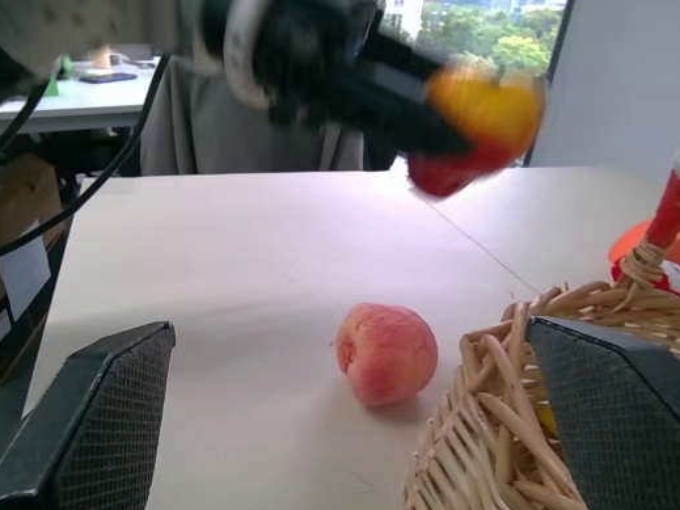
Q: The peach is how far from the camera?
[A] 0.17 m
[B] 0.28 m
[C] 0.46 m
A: [B] 0.28 m
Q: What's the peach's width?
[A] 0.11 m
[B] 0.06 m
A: [B] 0.06 m
